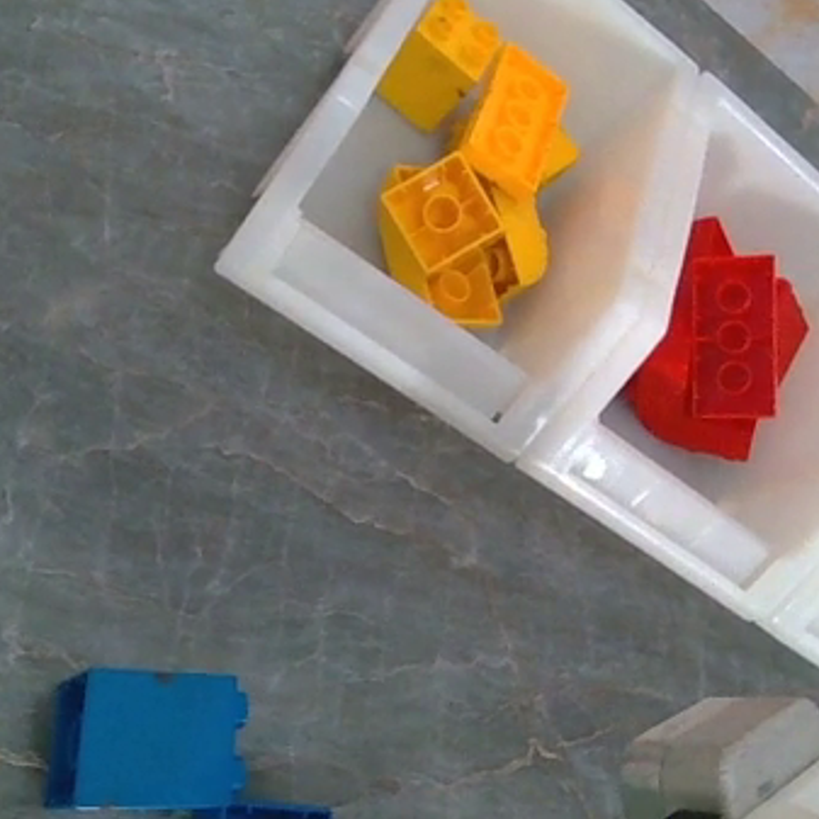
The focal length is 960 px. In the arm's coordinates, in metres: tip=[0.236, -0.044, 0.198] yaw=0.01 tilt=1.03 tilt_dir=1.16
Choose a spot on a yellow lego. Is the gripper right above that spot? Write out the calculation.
Yellow lego: at (448, 52)
Where the gripper would land: (20, 796)
Offset right in the image ≈ 0.103 m
Offset up in the image ≈ 0.264 m
Image right, in the arm's axes = (cos(yaw), sin(yaw)) = (cos(0.01), sin(0.01)) = (1.000, 0.010)
Image up, in the arm's axes = (-sin(yaw), cos(yaw)) = (-0.010, 1.000)
Move = offset right × image right + offset up × image up = 0.103 × (1.000, 0.010) + 0.264 × (-0.010, 1.000) = (0.100, 0.265) m
New position = tip + move = (0.236, -0.044) + (0.100, 0.265) = (0.336, 0.221) m
Distance to move = √(0.100² + 0.265²) = 0.283 m
Lined up (within 0.02 m)? 0.283 ≥ 0.02, so no
